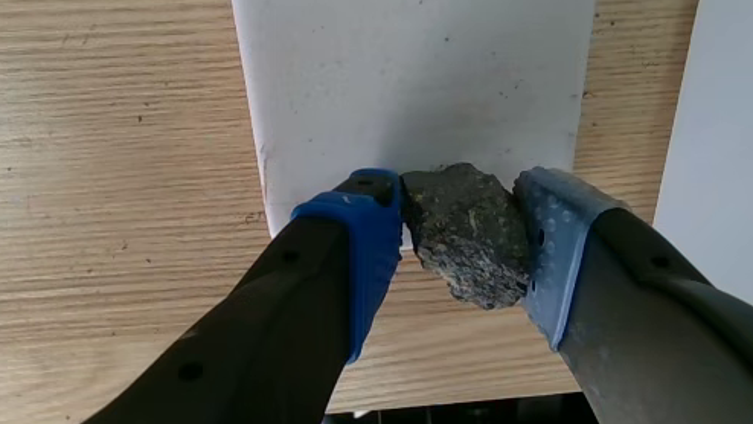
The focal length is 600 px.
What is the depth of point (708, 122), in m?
0.128
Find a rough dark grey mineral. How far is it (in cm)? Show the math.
Location: (464, 220)
Opposite edges: (415, 248), (523, 226)
Apparent size = sqrt((523 - 415)^2 + (248 - 226)^2) = 110 px
Actual size ≈ 2.3 cm
Distance from the camera = focal length * actual size / apparent size = 600 * 2.3 / 110 = 12.5 cm
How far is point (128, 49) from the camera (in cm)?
10.9
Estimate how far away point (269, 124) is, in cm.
10.7
